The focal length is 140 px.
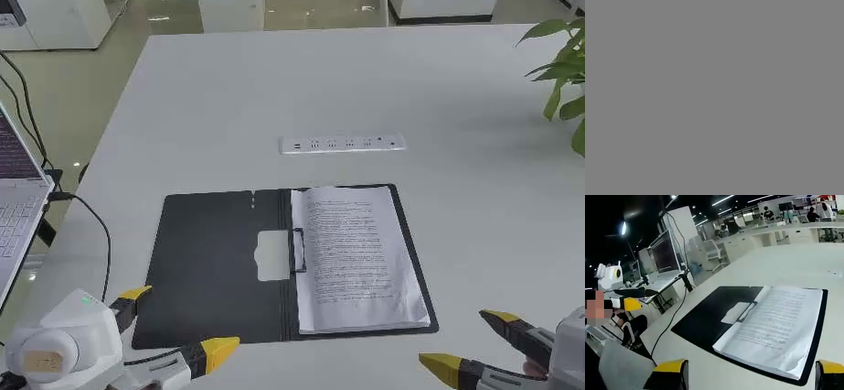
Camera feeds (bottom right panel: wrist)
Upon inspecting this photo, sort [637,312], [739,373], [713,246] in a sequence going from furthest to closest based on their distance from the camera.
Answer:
1. [713,246]
2. [637,312]
3. [739,373]

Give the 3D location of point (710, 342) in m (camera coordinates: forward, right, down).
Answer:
(0.359, -0.014, 0.134)

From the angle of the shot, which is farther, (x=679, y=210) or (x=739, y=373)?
(x=679, y=210)

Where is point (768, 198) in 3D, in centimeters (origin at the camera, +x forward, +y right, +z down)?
(450.9, 194.9, -397.7)

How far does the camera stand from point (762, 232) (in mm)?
2541

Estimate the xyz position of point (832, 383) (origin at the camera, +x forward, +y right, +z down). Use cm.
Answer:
(4.7, 6.8, 5.6)

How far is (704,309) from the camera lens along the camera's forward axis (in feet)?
1.764

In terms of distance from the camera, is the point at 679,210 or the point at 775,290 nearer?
the point at 775,290

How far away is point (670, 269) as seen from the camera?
2.550 feet

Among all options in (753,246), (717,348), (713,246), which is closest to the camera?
(717,348)

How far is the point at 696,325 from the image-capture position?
0.461 meters

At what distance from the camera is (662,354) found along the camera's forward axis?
0.402 m

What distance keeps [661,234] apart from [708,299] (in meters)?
0.462

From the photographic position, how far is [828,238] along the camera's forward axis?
289.0 centimetres

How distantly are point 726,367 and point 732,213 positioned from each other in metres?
5.707

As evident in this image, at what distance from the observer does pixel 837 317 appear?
22.8 cm

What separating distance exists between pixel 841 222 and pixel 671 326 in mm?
3387

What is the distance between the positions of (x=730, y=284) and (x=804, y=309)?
396mm

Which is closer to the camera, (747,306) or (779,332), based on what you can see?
(779,332)

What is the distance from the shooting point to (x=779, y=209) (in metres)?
4.354

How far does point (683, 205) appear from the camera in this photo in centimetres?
437.0

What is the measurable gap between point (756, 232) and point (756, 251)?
75.73 inches

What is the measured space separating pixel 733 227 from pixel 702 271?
2.048 metres
